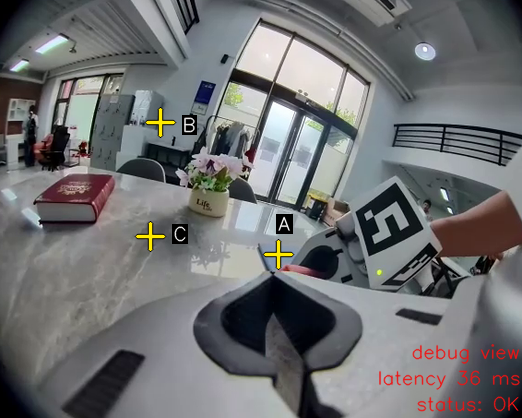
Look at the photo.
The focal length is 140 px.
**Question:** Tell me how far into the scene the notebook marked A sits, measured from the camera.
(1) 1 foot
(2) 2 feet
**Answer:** 1

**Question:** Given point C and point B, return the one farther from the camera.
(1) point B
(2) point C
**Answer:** 1

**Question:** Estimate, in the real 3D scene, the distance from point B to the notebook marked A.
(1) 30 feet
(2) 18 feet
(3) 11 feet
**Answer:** 3

